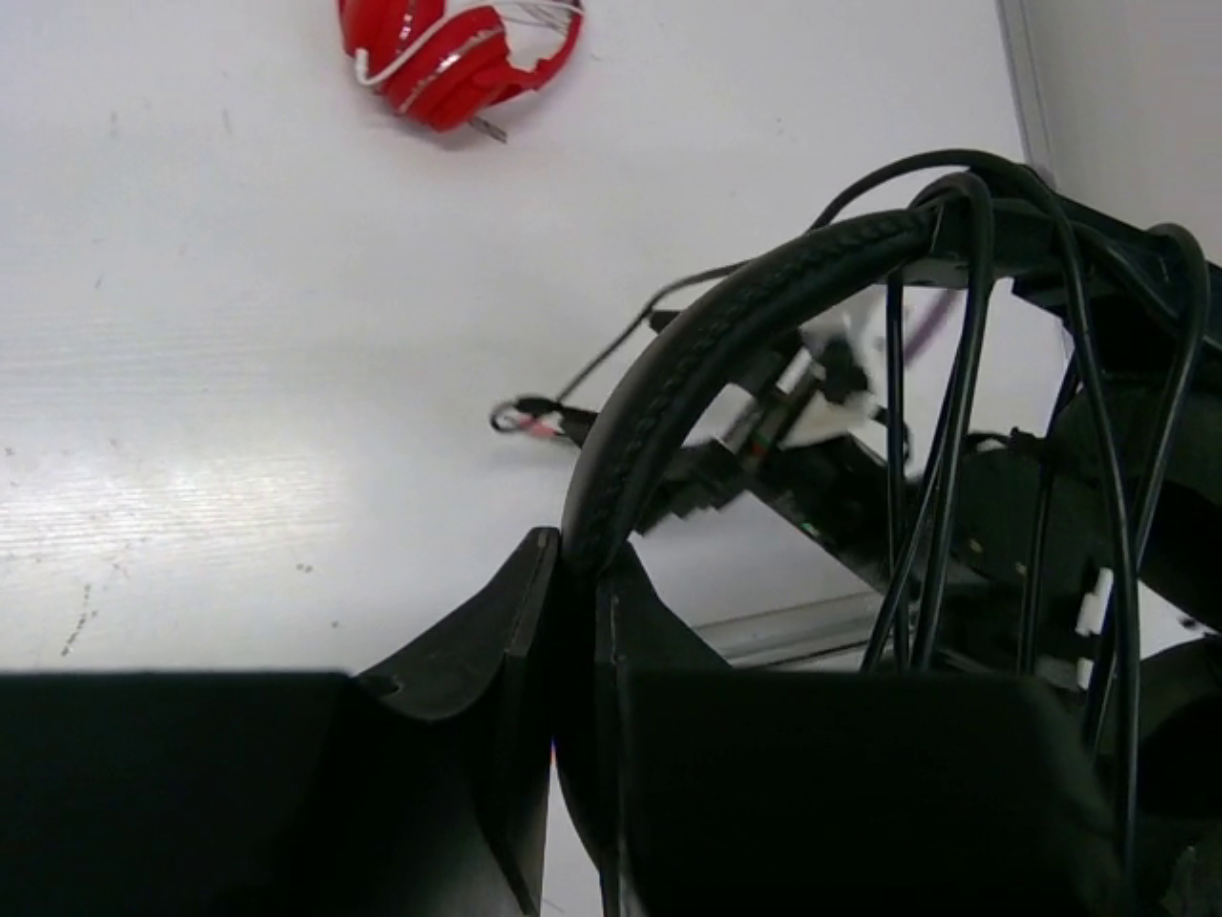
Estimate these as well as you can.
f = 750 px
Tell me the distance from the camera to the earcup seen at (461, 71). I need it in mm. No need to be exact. Looks like 475 mm.
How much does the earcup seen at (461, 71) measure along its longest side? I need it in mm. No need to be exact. Looks like 82 mm.
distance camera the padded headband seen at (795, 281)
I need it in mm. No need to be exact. I'd estimate 124 mm.
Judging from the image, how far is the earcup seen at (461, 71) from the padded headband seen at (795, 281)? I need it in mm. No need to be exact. approx 433 mm
